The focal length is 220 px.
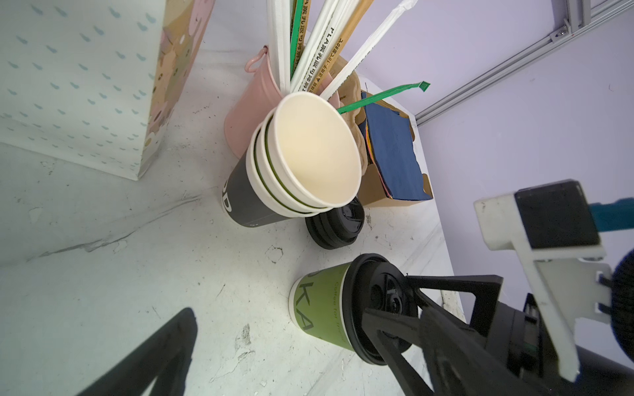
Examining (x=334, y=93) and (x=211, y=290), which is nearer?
(x=211, y=290)

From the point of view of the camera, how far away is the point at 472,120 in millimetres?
691

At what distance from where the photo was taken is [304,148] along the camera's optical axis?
220mm

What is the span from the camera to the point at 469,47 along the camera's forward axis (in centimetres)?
57.7

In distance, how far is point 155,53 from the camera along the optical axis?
9.7cm

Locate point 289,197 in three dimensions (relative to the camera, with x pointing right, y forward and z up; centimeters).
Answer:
(-1.6, 15.8, -0.2)

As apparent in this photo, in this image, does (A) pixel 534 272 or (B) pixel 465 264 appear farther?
(B) pixel 465 264

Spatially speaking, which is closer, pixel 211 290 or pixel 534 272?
pixel 534 272

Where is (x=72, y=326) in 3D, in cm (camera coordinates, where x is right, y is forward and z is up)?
(-17.3, 16.0, -8.9)

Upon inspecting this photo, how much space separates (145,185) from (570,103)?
34.30 inches

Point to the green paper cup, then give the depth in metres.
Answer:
(322, 309), 0.216 metres

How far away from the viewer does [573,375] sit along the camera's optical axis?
11.1cm

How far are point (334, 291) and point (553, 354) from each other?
14.3 centimetres

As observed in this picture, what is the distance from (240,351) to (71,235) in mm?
173

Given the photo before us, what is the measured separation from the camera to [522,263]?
122 millimetres

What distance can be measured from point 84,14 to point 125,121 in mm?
63

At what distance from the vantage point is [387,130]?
46.9 cm

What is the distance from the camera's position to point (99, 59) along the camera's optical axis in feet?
0.332
